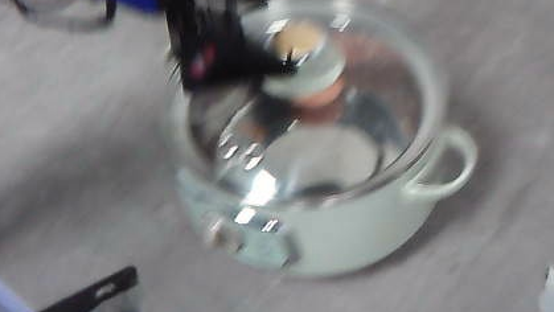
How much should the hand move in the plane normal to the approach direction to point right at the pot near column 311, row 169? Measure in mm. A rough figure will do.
Left by 30 mm, down by 138 mm.
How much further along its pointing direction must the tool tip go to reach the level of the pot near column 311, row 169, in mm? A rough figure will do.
420 mm.
